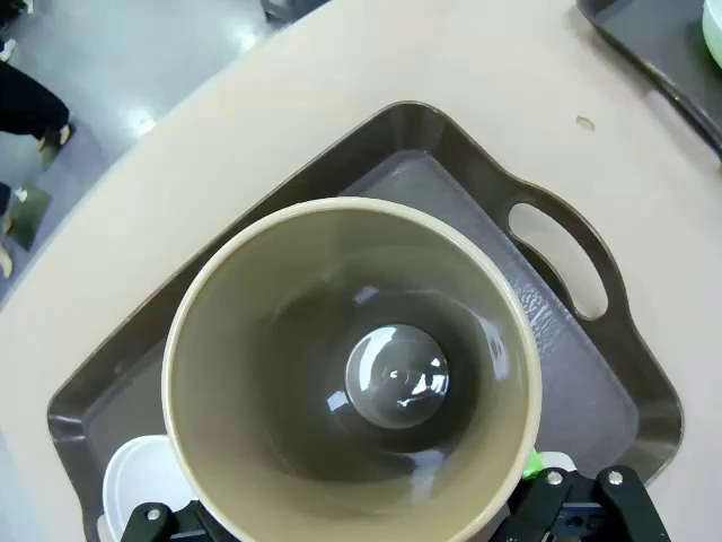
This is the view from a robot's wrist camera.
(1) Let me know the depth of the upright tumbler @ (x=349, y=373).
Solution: Close to 0.203 m.
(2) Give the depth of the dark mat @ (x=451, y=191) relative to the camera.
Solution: I'd estimate 0.259 m.
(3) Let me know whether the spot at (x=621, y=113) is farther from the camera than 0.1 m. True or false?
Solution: true
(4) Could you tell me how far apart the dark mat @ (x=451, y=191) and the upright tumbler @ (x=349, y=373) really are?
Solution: Close to 0.136 m.
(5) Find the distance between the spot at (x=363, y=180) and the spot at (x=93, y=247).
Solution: Roughly 0.219 m in a straight line.
